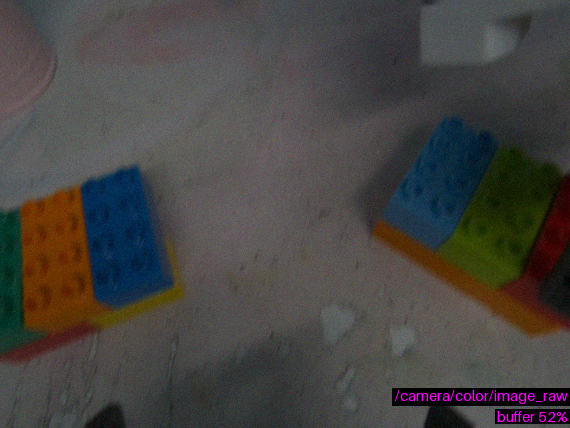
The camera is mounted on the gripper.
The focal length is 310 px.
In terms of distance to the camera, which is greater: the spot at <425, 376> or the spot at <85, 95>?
the spot at <85, 95>
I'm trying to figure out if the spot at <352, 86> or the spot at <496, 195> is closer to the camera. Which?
the spot at <496, 195>
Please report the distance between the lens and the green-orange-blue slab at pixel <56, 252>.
~14.5 cm
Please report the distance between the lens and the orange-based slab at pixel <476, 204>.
~14.8 cm
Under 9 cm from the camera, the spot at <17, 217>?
no
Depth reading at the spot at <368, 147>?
~21.5 cm
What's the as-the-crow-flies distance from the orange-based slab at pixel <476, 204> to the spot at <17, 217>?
~23.0 cm
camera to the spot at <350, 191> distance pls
~20.0 cm
